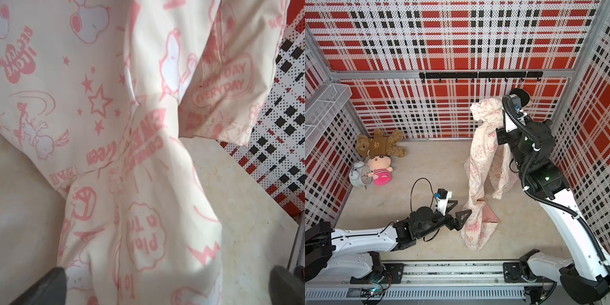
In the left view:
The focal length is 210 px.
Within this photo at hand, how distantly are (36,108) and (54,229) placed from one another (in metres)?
0.130

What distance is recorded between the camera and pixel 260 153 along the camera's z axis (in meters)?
0.574

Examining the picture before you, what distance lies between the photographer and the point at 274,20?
18.5 centimetres

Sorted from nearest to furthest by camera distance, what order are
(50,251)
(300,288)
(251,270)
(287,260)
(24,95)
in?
(300,288)
(24,95)
(50,251)
(251,270)
(287,260)

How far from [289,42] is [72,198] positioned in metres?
0.571

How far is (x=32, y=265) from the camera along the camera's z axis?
0.726 feet

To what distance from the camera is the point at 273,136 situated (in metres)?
0.546

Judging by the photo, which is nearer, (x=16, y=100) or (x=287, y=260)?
(x=16, y=100)

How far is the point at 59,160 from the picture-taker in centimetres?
22.1

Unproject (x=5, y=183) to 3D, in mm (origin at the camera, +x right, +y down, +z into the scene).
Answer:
(-176, 36, 264)

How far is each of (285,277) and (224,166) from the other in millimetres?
459

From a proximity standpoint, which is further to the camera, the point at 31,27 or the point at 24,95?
the point at 24,95

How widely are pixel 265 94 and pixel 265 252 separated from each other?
29.3 cm

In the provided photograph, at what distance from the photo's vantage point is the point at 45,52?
19.5 centimetres

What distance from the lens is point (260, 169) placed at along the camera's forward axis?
583 mm

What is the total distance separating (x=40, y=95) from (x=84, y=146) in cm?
6.1

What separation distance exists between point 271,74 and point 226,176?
32.2cm

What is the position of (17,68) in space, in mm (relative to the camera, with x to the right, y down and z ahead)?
(-125, -74, 208)

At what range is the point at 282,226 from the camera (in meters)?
0.444

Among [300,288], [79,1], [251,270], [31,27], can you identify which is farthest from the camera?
[251,270]

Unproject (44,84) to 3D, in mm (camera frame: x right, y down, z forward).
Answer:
(-100, -59, 204)

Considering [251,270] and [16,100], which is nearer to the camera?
[16,100]

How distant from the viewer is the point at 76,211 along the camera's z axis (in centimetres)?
18.5
